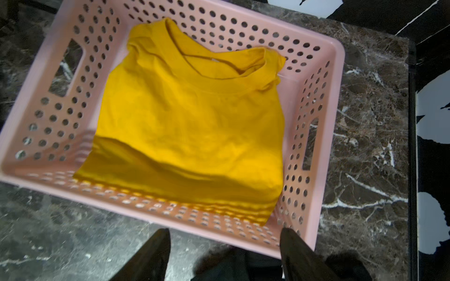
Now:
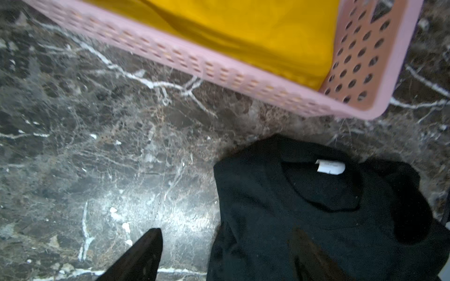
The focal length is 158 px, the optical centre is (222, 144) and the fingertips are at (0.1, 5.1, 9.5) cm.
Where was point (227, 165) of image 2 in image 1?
[204, 275]
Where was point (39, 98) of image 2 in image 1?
[46, 226]
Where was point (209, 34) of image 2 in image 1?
[186, 173]
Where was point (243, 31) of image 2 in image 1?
[212, 167]
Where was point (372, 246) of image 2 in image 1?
out of view
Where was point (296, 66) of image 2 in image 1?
[254, 190]
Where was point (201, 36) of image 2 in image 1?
[179, 175]
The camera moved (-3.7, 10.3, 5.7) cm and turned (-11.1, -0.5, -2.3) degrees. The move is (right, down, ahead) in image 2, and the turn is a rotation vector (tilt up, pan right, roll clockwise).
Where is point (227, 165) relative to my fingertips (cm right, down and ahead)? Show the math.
Match in image 1: (204, 275)
Lens distortion: small, but non-square pixels can throw off triangulation
Depth ≈ 18.7 cm
Right of the camera = (x − centre x) × depth / focal length = (227 − 222) × 18.7 / 158 = 0.6 cm
Down from the camera = (y − centre y) × depth / focal length = (165 − 144) × 18.7 / 158 = 2.5 cm
From the fingertips = (right, down, depth) − fingertips = (0.6, 2.5, 18.7) − (0.1, 5.1, 9.5) = (0.5, -2.6, 9.2) cm
Between the fingers? no
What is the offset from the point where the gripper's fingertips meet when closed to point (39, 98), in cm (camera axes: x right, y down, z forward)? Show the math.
Match in image 1: (46, 226)
Lens distortion: small, but non-square pixels can throw off triangulation
Depth ≈ 18.3 cm
Right of the camera ≈ -21.3 cm
Down from the camera ≈ -4.9 cm
From the fingertips = (right, down, depth) − fingertips = (-21.3, -4.9, 18.3) − (0.1, 5.1, 9.5) = (-21.4, -10.0, 8.8) cm
Between the fingers? no
